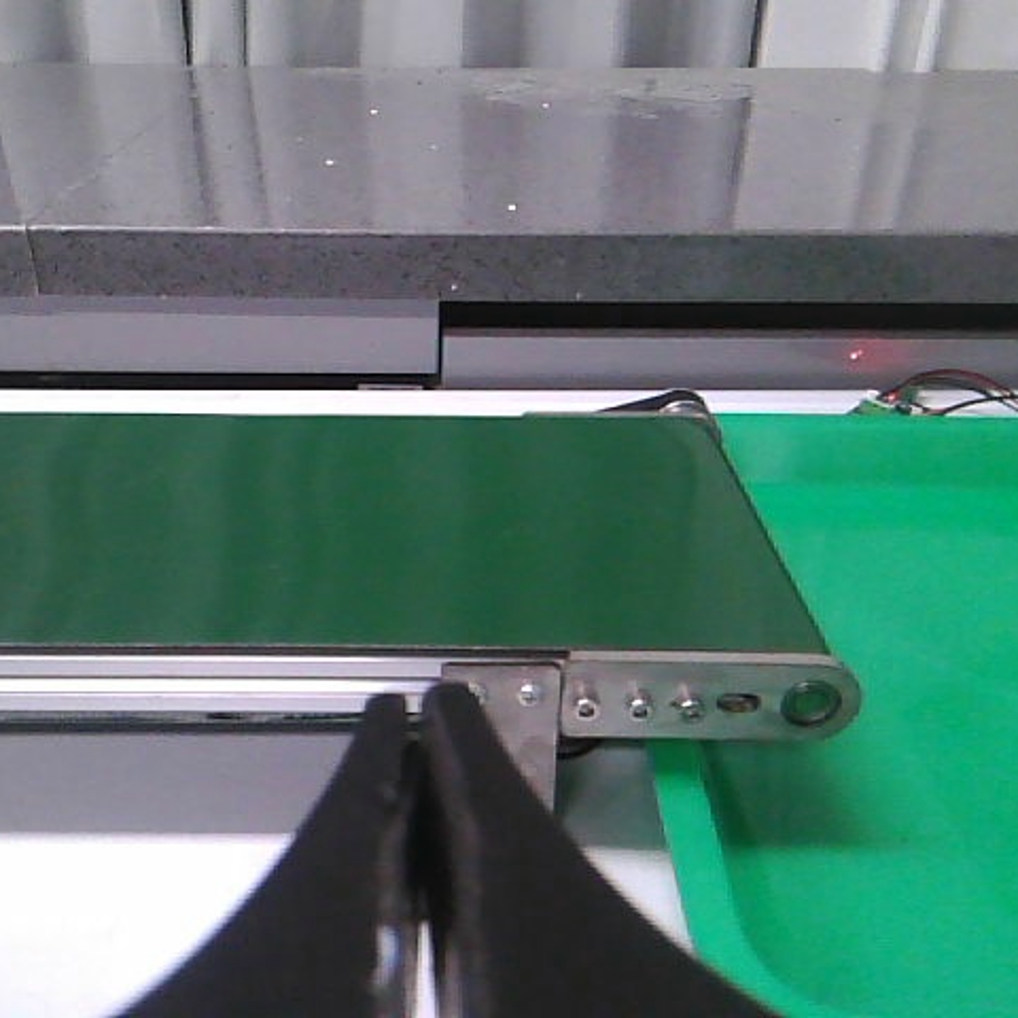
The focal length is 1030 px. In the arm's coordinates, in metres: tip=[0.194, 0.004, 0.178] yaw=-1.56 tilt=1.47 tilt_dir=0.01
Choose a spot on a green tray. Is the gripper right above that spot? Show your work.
Green tray: pixel (896, 868)
Spot straight below the gripper: below the picture
Gap right in the picture ≈ 0.127 m
Gap up in the picture ≈ 0.130 m
Picture right, in the arm's axes = (cos(yaw), sin(yaw)) = (cos(-1.56), sin(-1.56)) = (0.011, -1.000)
Picture up, in the arm's axes = (-sin(yaw), cos(yaw)) = (1.000, 0.011)
Move = gap right * picture right + gap up * picture up = 0.127 * (0.011, -1.000) + 0.130 * (1.000, 0.011) = (0.131, -0.126) m
New position = tip + move = (0.194, 0.004) + (0.131, -0.126) = (0.325, -0.122) m
Distance to move = sqrt(0.131^2 + (-0.126)^2) = 0.182 m
Lined up (within 0.02 m)? 0.182 >= 0.02, so no
